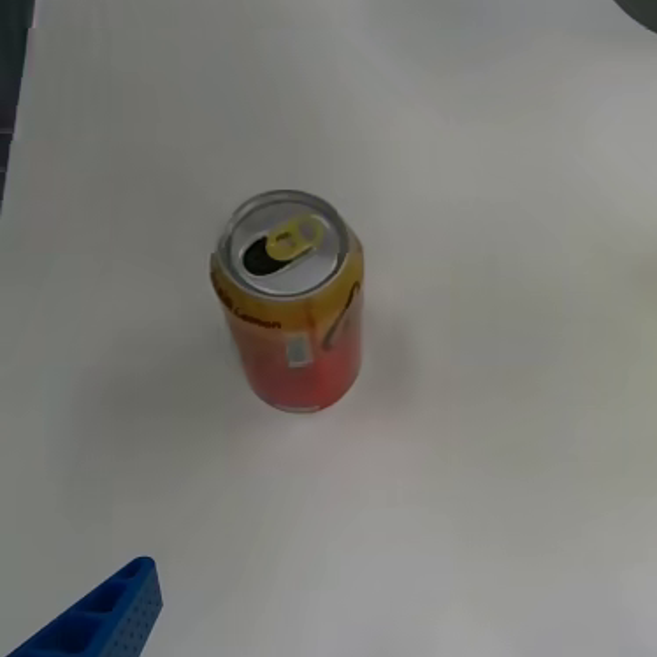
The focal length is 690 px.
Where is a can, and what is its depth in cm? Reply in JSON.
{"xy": [290, 299], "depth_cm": 27.5}
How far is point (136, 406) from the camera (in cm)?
37.0
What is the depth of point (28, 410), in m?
0.362
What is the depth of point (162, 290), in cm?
40.1
